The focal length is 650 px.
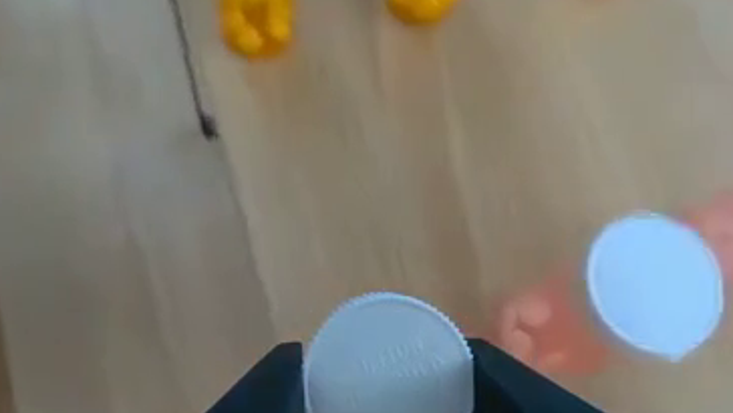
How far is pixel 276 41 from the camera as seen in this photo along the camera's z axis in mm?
193

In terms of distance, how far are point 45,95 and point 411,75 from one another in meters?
0.228

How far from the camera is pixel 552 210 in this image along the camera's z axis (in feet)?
0.626

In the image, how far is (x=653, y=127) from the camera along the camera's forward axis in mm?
205

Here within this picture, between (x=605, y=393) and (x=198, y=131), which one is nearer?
(x=605, y=393)

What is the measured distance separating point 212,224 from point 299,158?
5.97 inches

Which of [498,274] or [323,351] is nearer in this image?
[323,351]

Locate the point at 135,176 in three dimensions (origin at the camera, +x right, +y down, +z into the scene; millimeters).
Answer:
(-118, -15, 328)

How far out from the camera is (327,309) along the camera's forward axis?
172mm

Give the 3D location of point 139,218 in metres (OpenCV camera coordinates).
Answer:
(-0.114, 0.006, 0.320)

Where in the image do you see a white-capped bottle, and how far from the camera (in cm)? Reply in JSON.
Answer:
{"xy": [387, 383], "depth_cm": 9.3}

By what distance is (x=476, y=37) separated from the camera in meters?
0.208

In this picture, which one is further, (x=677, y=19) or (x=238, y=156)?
(x=677, y=19)

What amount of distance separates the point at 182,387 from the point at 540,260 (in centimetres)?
18.7

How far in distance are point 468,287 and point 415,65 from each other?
69 millimetres

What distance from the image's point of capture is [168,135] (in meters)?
0.338

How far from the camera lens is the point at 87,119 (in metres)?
0.334

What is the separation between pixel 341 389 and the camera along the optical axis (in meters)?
0.092
